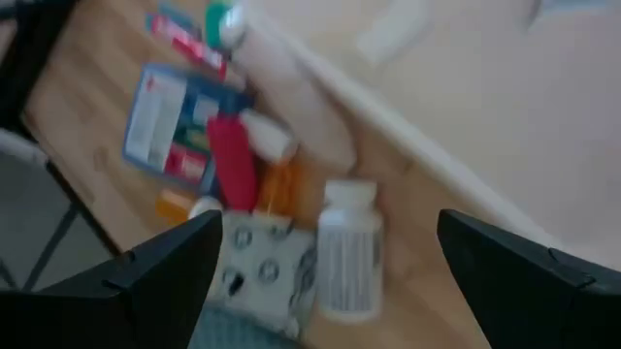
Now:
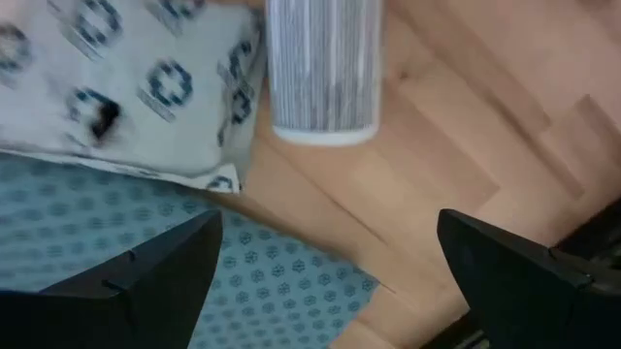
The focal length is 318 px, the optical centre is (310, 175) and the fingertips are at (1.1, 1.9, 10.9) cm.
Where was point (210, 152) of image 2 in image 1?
[285, 308]
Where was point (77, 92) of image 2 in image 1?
[228, 269]
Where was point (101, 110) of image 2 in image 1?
[235, 278]
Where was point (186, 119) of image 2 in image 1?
[274, 289]
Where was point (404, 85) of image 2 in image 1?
[409, 281]
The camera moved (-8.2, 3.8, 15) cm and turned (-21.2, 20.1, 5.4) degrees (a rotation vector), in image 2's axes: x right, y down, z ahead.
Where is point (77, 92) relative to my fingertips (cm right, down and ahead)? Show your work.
Match in image 1: (228, 269)
Lens distortion: small
Corrected for the turn = (228, 269) rotated by (21.2, -20.1, -5.4) degrees = (103, 167)
Parallax in y = 167 − 92 = 75 px
Pixels from centre = 167 − 175 = -8 px
Depth = (focal length × move down − pixels from centre × move ahead) ÷ parallax = (318 × 3.8 − (-8) × 15) ÷ 75 = (1208.4 − (-120)) ÷ 75 = 1328.4 ÷ 75 = 17.7 cm
Right of the camera ≈ -13.2 cm
Down from the camera ≈ -4.7 cm
From the fingertips = (right, down, depth) − fingertips = (-13.2, -4.7, 17.7) − (1.1, 1.9, 10.9) = (-14.3, -6.6, 6.8) cm
Between the fingers? no
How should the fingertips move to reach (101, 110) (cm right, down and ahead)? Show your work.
Match in image 1: (235, 278)
Lens distortion: small
Corrected for the turn = (235, 278) rotated by (21.2, -20.1, -5.4) degrees = (114, 175)
Parallax in y = 175 − 110 = 65 px
Pixels from centre = 175 − 175 = 0 px
Depth = (focal length × move down − pixels from centre × move ahead) ÷ parallax = (318 × 3.8 − 0 × 15) ÷ 65 = (1208.4 − 0) ÷ 65 = 1208.4 ÷ 65 = 18.6 cm
Right of the camera ≈ -12.4 cm
Down from the camera ≈ -3.9 cm
From the fingertips = (right, down, depth) − fingertips = (-12.4, -3.9, 18.6) − (1.1, 1.9, 10.9) = (-13.5, -5.8, 7.7) cm
Between the fingers? no
